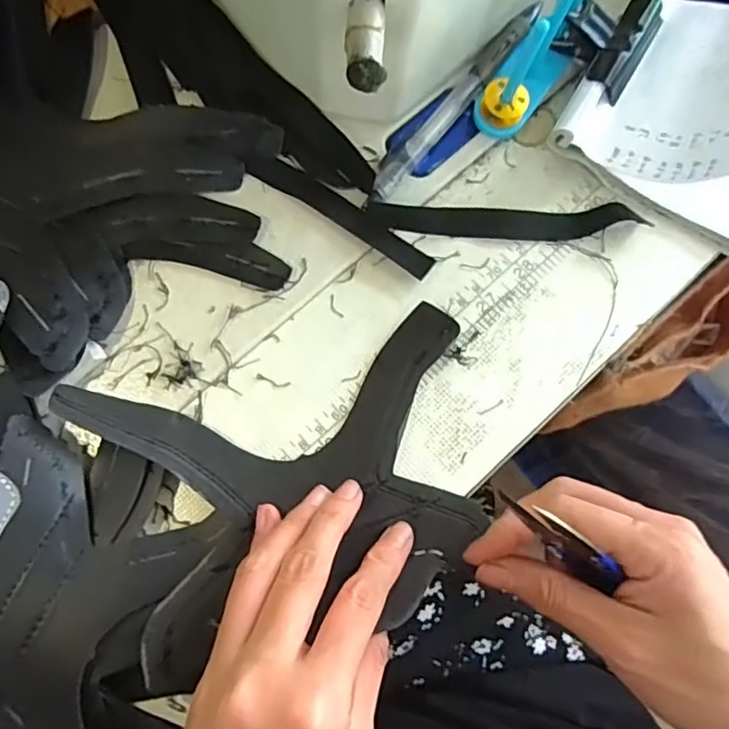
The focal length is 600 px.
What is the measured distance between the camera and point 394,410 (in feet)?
0.867

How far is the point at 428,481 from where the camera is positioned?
0.257m

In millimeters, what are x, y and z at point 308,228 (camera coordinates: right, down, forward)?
(-27, -66, 288)

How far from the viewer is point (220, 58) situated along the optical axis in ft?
0.955

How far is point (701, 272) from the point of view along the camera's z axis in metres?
0.284

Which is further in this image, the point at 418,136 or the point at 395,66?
the point at 418,136

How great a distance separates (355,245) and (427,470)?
112 millimetres

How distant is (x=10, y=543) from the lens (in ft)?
0.761

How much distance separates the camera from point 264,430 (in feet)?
0.878

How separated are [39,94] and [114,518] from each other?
200 millimetres

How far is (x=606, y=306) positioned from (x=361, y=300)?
114mm

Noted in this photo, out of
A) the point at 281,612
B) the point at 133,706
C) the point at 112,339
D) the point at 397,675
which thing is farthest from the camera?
the point at 397,675

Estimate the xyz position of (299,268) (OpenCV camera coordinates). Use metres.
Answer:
(-0.031, -0.046, 0.284)

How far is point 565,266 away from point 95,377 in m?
0.223

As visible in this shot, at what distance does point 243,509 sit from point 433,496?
80mm

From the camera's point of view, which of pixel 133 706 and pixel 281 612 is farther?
pixel 133 706

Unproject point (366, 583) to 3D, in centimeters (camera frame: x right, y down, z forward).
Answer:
(0.1, 7.9, 21.5)

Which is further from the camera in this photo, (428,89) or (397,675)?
(397,675)

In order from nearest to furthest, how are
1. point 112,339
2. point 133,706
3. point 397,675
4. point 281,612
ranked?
point 281,612 → point 133,706 → point 112,339 → point 397,675

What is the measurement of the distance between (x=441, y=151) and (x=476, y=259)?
61 millimetres

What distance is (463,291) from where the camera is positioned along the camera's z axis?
0.282 meters

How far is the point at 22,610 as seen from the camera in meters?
0.227

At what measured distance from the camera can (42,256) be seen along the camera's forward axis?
25.9cm
